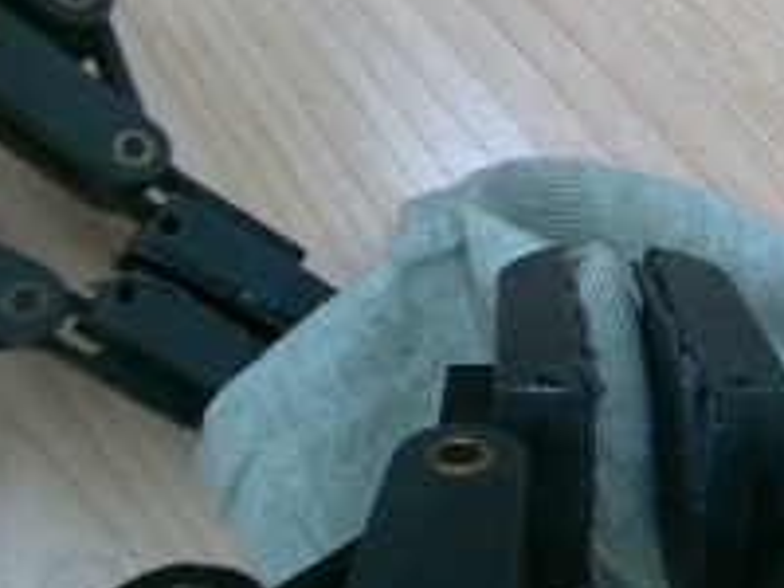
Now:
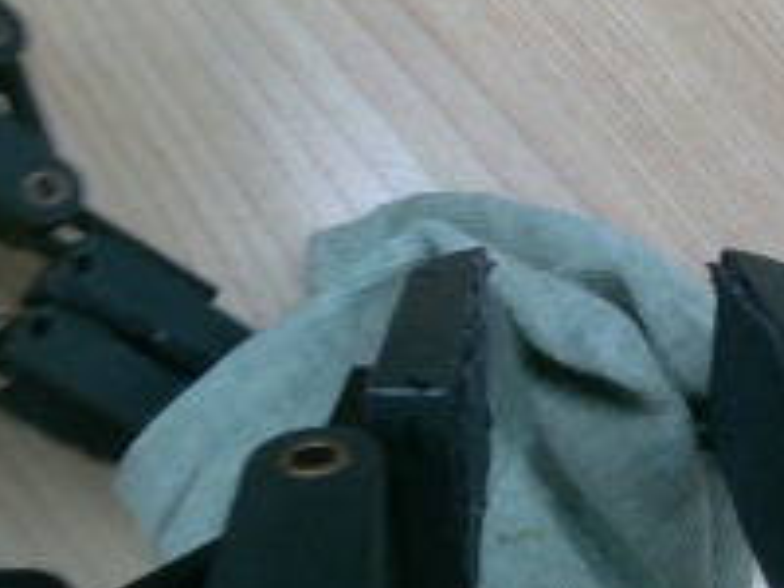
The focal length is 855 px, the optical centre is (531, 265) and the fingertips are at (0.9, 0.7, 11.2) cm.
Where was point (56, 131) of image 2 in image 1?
[144, 92]
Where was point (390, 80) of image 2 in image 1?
[492, 48]
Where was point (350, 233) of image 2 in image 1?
[439, 201]
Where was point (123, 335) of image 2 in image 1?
[208, 299]
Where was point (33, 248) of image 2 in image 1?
[124, 211]
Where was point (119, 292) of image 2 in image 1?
[206, 253]
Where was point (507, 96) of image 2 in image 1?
[615, 61]
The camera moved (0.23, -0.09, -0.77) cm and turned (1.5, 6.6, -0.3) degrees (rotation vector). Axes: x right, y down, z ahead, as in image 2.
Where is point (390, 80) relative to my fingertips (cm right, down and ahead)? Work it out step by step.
In image 1: (492, 48)
Lens distortion: small, but there's too little parallax to triangulate reliably
Depth: about 18.7 cm
Right of the camera = (x - centre x) * depth / focal length = (390 - 531) * 18.7 / 855 = -3.1 cm
Down from the camera = (y - centre y) * depth / focal length = (80 - 265) * 18.7 / 855 = -4.0 cm
From the fingertips = (right, down, depth) - fingertips = (-3.1, -4.0, 18.7) - (0.9, 0.7, 11.2) = (-4.0, -4.7, 7.5) cm
Between the fingers? no
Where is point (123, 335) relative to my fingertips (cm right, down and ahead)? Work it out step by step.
In image 1: (208, 299)
Lens distortion: too large to triangulate
Depth: about 12.0 cm
Right of the camera = (x - centre x) * depth / focal length = (123 - 531) * 12.0 / 855 = -5.7 cm
Down from the camera = (y - centre y) * depth / focal length = (335 - 265) * 12.0 / 855 = 1.0 cm
From the fingertips = (right, down, depth) - fingertips = (-5.7, 1.0, 12.0) - (0.9, 0.7, 11.2) = (-6.6, 0.3, 0.8) cm
Between the fingers? no
